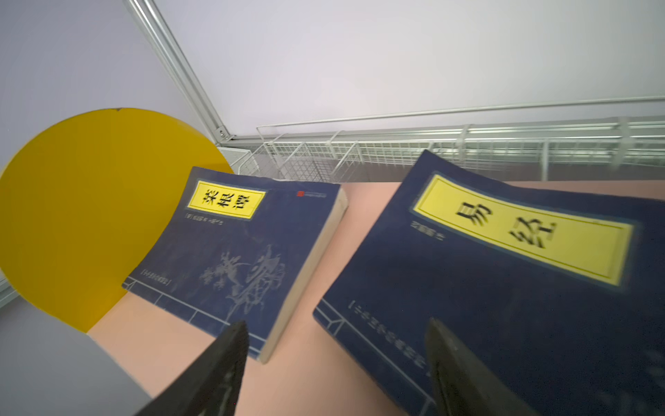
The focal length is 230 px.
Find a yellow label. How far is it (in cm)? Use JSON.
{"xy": [215, 198], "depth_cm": 24.1}
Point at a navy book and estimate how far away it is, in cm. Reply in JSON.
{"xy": [227, 267], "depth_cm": 18.4}
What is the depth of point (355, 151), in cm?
36.7
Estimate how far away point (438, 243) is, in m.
0.13
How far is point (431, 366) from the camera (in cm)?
9.1
